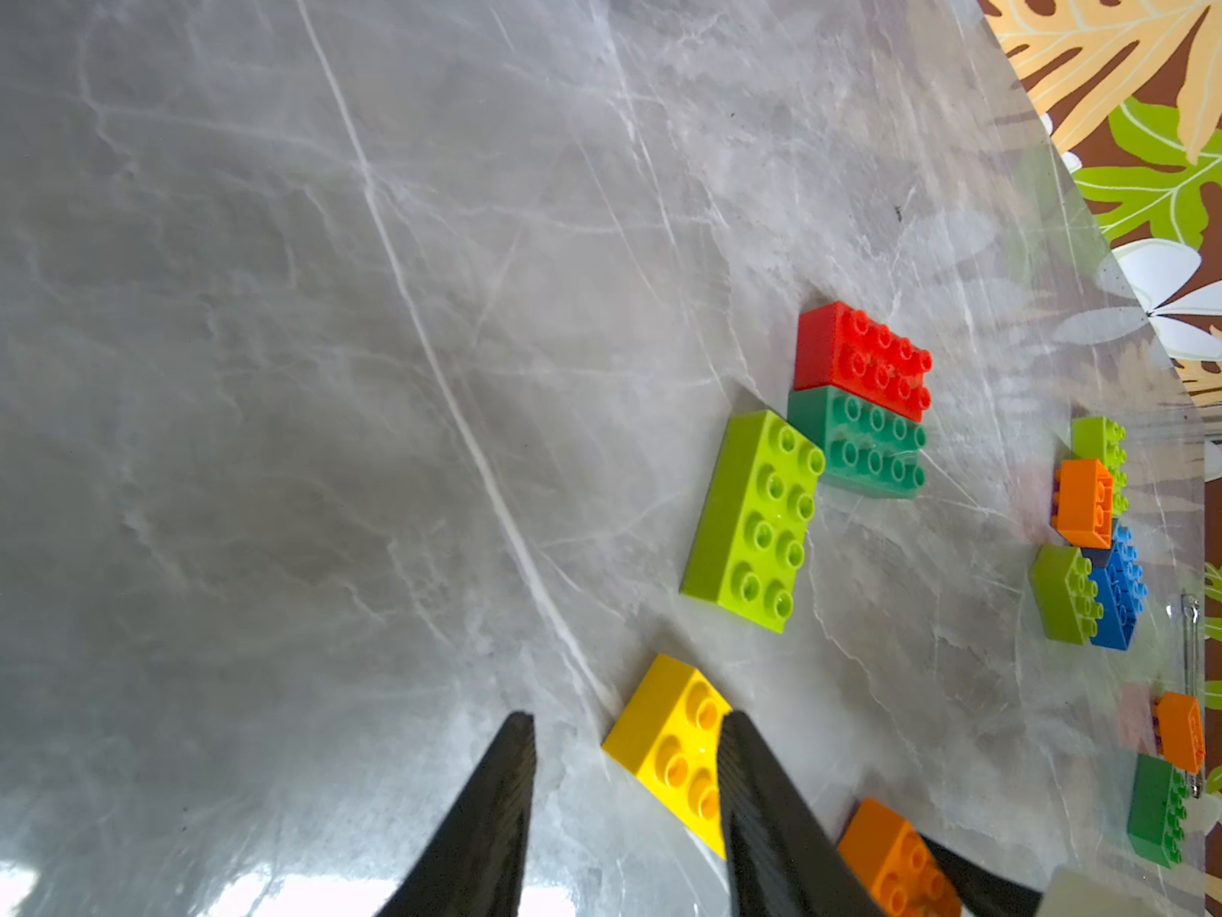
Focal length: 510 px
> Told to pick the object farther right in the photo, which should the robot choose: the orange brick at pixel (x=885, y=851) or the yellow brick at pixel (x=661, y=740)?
the orange brick
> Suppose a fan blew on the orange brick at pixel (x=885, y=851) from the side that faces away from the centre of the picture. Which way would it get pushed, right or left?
left
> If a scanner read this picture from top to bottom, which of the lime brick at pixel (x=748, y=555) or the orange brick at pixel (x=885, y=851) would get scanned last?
the orange brick
